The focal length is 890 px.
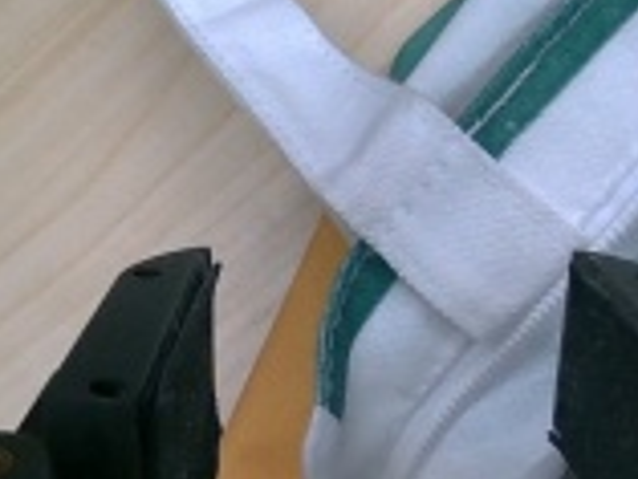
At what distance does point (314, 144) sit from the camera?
150mm

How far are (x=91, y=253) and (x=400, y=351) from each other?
114mm

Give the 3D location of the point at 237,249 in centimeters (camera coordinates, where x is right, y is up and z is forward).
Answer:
(-2.0, -0.3, 22.3)

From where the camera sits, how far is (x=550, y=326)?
0.472 ft

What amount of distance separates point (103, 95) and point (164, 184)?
1.29 inches

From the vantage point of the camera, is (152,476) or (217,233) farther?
(217,233)

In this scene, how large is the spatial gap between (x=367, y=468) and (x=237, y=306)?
7.9cm

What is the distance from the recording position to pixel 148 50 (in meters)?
0.245

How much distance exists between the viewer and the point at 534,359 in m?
0.147

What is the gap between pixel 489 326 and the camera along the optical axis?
14.1 centimetres

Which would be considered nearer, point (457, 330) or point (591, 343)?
point (591, 343)

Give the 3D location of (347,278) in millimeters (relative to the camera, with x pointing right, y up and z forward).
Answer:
(5, -6, 142)

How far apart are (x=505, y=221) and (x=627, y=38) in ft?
0.116

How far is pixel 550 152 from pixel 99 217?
13.4 centimetres

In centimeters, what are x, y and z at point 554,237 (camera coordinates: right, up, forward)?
(3.7, 0.0, 13.8)

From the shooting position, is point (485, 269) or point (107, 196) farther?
point (107, 196)

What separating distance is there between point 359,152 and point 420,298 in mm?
25

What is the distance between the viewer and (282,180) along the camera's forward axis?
8.89 inches

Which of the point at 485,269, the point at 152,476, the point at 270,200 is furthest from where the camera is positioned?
the point at 270,200

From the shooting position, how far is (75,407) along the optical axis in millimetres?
77

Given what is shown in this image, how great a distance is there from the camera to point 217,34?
175mm

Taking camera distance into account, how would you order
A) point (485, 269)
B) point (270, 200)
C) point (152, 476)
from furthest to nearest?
point (270, 200), point (485, 269), point (152, 476)

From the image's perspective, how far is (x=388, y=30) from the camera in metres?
0.232
